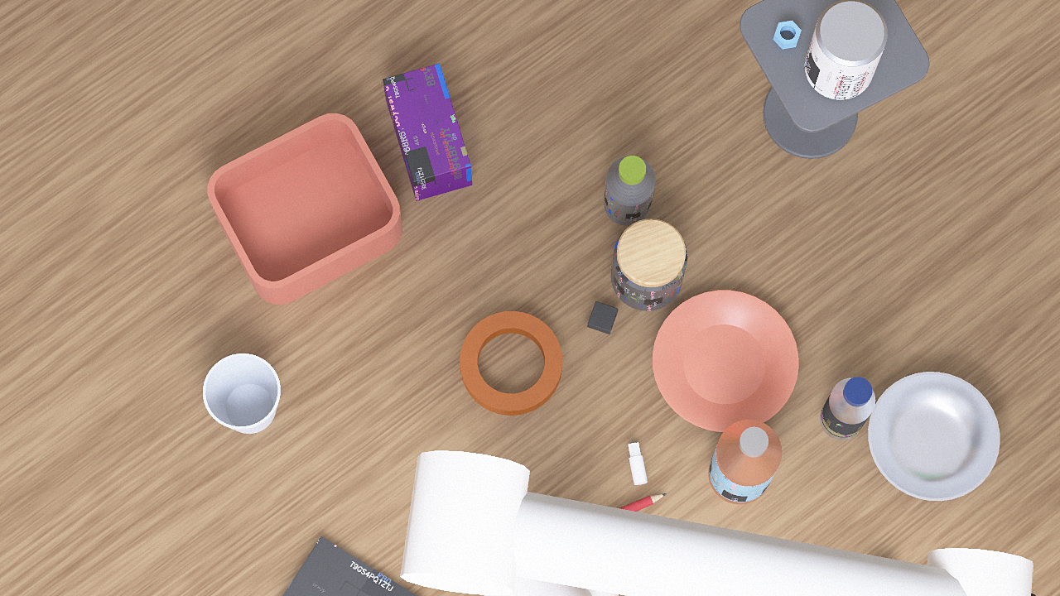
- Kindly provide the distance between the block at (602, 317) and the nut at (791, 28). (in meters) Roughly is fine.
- 0.4 m.
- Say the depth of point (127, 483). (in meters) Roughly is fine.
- 2.7 m.
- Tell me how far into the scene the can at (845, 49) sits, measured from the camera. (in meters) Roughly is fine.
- 2.5 m.
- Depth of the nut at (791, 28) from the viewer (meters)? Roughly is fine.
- 2.6 m.
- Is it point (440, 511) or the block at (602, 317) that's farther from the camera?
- The block at (602, 317).
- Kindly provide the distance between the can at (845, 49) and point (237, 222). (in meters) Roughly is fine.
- 0.7 m.
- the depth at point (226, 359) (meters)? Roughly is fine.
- 2.7 m.
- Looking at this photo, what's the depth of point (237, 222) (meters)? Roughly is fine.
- 2.8 m.
